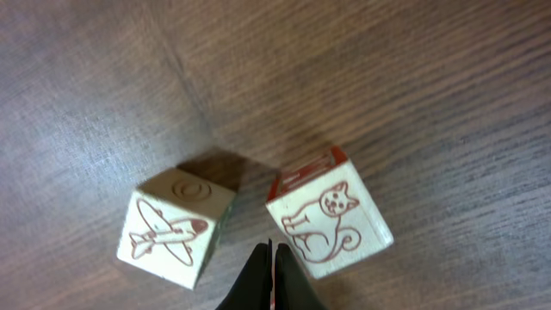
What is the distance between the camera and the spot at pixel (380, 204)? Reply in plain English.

It's about 0.115 m away.

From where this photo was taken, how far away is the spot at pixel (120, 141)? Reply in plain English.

Somewhere near 0.122 m.

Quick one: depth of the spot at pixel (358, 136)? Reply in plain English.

It's 0.110 m away.

